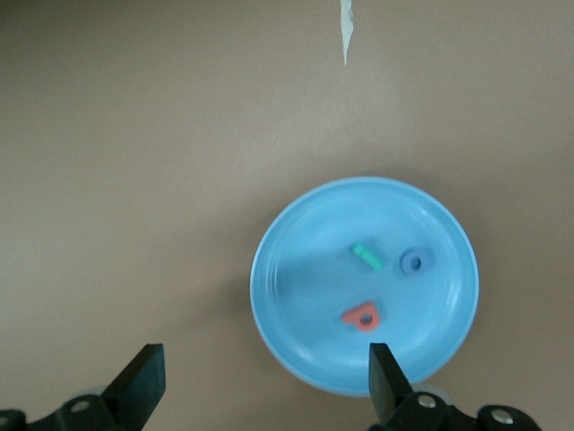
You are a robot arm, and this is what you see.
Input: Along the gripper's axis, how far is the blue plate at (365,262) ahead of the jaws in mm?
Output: about 154mm
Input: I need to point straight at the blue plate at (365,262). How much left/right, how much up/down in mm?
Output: right: 79mm, then up: 9mm
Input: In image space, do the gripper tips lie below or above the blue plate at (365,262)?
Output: below
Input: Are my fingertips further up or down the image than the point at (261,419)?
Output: up
